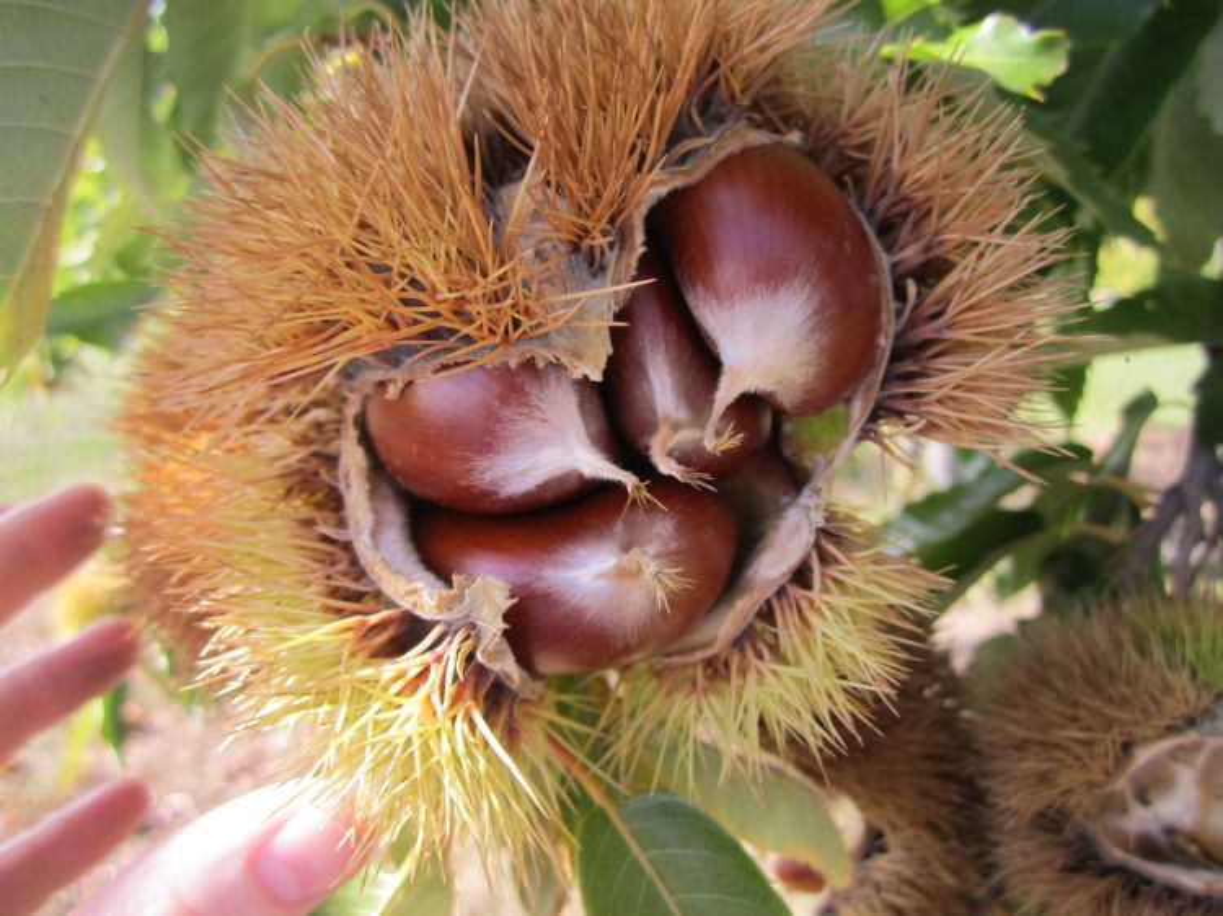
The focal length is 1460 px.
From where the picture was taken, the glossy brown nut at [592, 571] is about 0.16 m away.
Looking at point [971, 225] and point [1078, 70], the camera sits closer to point [971, 225].
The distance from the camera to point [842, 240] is 0.16 m.
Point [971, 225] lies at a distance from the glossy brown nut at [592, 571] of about 0.06 m.
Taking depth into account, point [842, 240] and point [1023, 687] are 0.07 m apart.
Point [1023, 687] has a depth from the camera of 0.19 m.
